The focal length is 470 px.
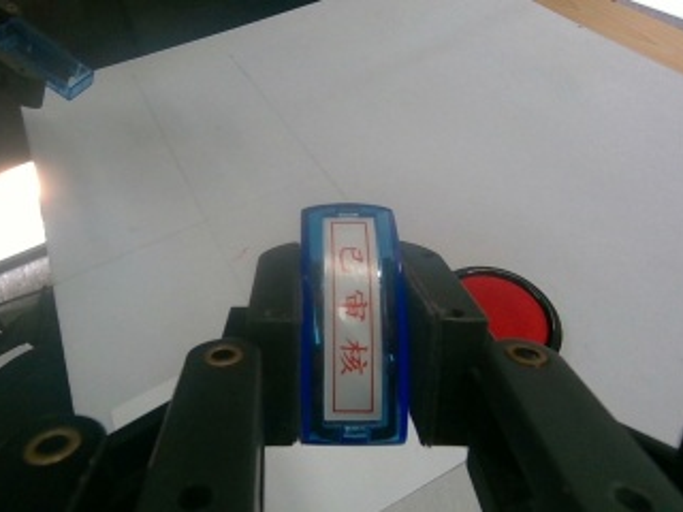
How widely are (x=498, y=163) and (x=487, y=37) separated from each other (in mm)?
172

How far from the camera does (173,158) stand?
35.5 centimetres

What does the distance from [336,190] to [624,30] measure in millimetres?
328

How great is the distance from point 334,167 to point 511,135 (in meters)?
0.14

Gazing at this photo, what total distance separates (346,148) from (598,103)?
0.20 meters

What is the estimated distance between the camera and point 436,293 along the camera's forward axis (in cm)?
8.1

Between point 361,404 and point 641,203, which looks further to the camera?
point 641,203

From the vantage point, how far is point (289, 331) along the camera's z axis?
2.87 inches

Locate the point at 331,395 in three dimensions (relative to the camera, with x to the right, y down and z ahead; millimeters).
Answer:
(-2, 24, 78)

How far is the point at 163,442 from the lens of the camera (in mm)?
51

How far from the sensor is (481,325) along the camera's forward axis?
2.92 inches

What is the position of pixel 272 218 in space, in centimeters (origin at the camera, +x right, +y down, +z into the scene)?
(-4.8, -2.5, 31.4)

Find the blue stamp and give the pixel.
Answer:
(351, 321)

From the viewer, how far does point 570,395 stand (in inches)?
2.50

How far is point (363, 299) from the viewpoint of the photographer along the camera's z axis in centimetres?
8.3

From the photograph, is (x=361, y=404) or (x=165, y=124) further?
(x=165, y=124)

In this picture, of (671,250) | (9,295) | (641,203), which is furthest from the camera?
(9,295)

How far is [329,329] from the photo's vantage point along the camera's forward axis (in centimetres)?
8.1
